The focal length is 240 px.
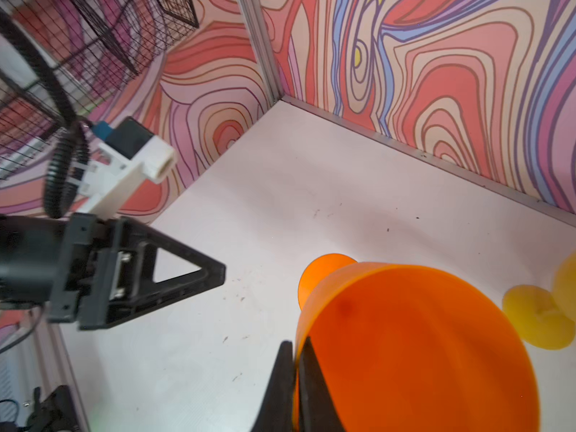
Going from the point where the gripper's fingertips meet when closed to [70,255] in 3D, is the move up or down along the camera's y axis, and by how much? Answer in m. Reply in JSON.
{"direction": "up", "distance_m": 0.028}

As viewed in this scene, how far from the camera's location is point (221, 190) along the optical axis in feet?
1.856

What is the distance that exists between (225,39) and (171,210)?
15.46 inches

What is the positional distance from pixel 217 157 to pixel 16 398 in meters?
0.605

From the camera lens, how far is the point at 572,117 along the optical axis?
311 mm

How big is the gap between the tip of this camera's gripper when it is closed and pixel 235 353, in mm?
343

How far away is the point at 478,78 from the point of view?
0.355 m

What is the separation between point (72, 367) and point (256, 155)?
0.528m

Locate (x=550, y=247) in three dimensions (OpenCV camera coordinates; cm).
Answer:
(38.7, 4.3, 35.0)

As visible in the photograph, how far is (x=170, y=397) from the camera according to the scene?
1.250 ft

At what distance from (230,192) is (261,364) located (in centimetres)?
33.5

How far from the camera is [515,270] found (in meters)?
0.347

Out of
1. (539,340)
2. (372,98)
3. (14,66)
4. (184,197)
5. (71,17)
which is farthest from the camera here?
(184,197)

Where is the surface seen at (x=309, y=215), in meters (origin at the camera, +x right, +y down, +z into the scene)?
(0.042, -0.001, 0.477)

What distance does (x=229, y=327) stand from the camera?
0.411m

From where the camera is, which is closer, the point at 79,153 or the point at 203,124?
the point at 79,153

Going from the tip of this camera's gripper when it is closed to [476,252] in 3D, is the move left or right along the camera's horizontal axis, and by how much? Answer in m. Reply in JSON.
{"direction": "right", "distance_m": 0.292}

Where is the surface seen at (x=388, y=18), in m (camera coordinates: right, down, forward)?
(0.163, -0.298, 0.387)

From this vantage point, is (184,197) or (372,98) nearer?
(372,98)

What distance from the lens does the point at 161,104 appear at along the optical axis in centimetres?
53.2

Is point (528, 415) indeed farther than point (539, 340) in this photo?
No

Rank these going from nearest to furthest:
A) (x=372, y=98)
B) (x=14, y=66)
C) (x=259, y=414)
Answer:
(x=259, y=414) → (x=14, y=66) → (x=372, y=98)

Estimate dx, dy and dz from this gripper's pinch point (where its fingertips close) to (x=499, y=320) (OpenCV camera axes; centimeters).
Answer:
(9.0, -0.8, 0.8)

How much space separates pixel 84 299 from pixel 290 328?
29.5cm

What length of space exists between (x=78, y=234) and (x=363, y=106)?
545 mm

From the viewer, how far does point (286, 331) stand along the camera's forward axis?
0.385 metres

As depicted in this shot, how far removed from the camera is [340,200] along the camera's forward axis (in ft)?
1.558
